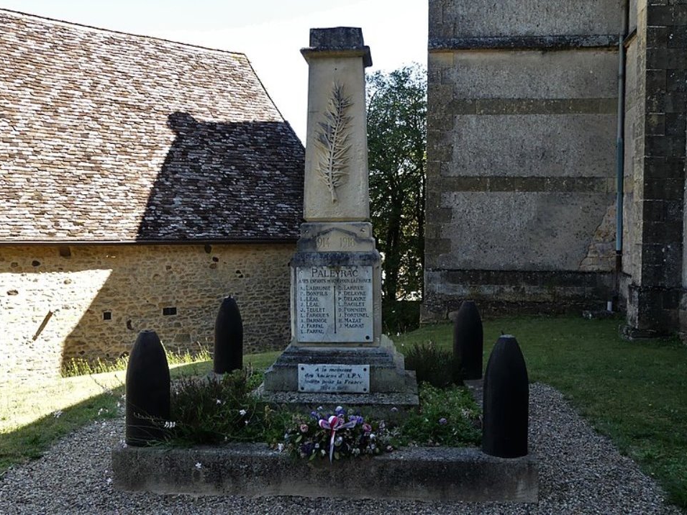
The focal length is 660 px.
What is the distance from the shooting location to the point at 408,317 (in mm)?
19102

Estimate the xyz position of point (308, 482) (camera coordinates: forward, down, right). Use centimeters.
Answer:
(471, 162, -25)

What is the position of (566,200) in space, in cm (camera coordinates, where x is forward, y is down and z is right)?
(1346, -117, 458)

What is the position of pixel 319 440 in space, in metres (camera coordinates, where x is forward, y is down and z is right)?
(4.72, 1.32, -0.18)

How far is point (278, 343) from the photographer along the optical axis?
50.9 ft

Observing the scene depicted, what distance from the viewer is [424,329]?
13228 mm

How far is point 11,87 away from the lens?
46.4 feet

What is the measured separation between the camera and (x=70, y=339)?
12.9 meters

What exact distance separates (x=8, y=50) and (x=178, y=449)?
13.2 meters

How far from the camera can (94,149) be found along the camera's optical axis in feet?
46.9

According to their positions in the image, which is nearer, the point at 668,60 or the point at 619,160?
the point at 668,60

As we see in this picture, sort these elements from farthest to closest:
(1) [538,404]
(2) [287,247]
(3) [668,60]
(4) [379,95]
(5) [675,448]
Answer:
(4) [379,95], (2) [287,247], (3) [668,60], (1) [538,404], (5) [675,448]

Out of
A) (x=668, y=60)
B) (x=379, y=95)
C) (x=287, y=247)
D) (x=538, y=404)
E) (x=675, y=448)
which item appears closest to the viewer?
(x=675, y=448)

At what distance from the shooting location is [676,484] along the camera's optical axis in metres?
4.80

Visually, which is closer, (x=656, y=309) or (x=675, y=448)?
(x=675, y=448)

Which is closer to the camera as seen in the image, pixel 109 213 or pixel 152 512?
pixel 152 512

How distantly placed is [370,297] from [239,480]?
78.1 inches

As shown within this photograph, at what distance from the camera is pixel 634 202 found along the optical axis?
10794mm

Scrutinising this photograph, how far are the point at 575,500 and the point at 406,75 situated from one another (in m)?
19.4

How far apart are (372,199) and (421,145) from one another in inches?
93.8

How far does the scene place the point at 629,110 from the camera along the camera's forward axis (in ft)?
42.2

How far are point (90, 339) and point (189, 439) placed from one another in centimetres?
915

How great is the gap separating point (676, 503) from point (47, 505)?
4.41 metres
